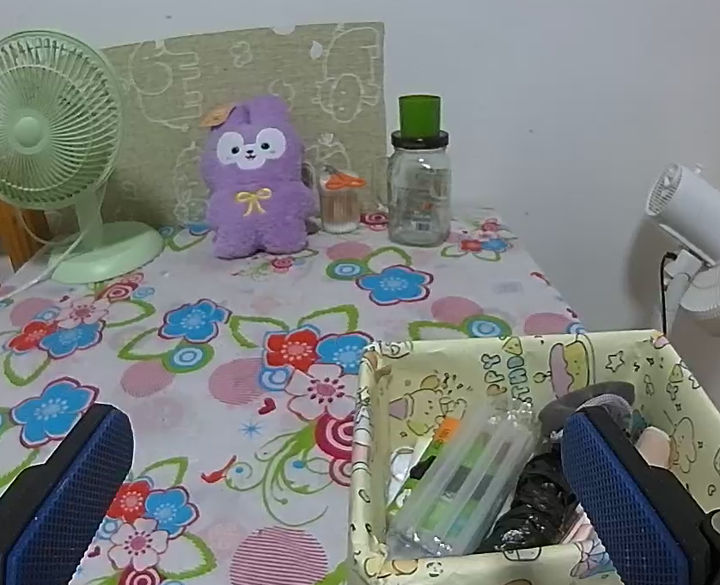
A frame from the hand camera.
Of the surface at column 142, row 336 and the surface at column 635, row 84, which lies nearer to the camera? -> the surface at column 142, row 336
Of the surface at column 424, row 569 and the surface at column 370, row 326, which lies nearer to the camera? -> the surface at column 424, row 569
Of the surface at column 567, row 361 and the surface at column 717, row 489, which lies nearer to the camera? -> the surface at column 717, row 489
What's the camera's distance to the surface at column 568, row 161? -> 78.5 centimeters
